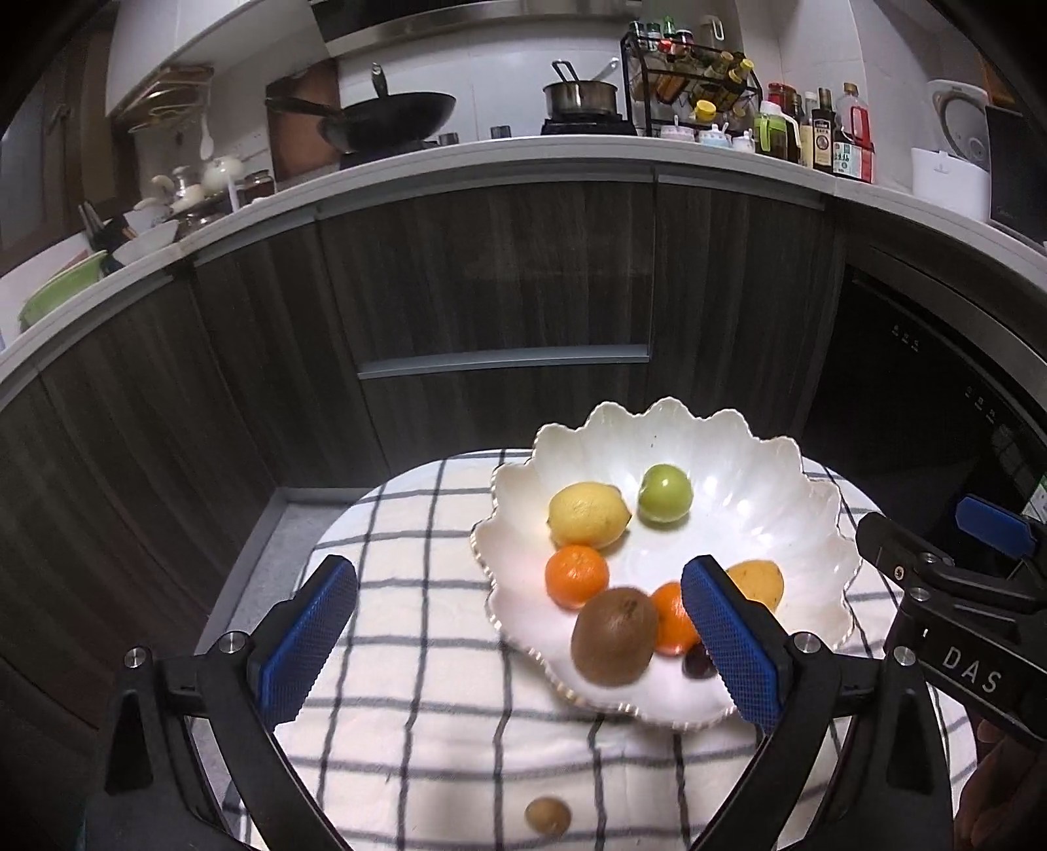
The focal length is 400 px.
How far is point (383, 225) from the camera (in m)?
0.595
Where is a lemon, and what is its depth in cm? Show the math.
Location: (587, 514)
Edge pixels: (587, 546), (590, 482)
Apparent span = √((590 - 587)² + (546 - 482)²) = 64 px
Real span ≈ 4.8 cm
Depth = focal length × real span / apparent span = 400 × 4.8 / 64 = 30.0 cm
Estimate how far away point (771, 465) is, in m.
0.306
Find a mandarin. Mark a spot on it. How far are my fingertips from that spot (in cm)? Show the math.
Where the fingertips would meet: pixel (518, 549), depth ≈ 13.1 cm
Mandarin: pixel (576, 577), depth ≈ 26.2 cm
Ahead = object depth - fingertip depth = 26.2 - 13.1 = 13.1 cm
Right of the fingertips ≈ 4.0 cm
Down from the fingertips ≈ 5.5 cm
Distance = √(ahead² + right² + down²) = √(13.1² + 4.0² + 5.5²) = 14.8 cm
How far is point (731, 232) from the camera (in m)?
0.567
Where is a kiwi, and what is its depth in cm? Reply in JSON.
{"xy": [614, 633], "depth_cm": 19.8}
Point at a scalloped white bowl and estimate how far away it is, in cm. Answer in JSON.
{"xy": [818, 518], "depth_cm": 25.4}
